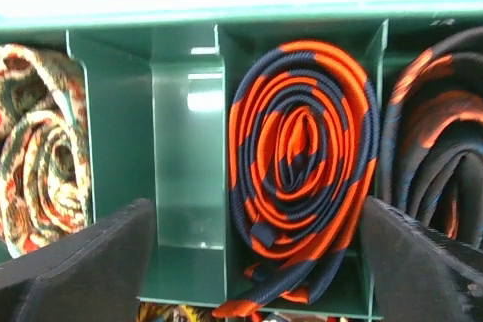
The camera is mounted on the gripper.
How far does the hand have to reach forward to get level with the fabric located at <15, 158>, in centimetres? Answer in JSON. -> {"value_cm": 3.4}
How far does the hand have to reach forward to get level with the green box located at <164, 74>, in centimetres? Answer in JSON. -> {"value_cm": 9.7}
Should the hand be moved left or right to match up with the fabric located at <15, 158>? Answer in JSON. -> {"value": "left"}
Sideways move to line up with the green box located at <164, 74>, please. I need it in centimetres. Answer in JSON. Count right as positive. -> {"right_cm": -5.3}
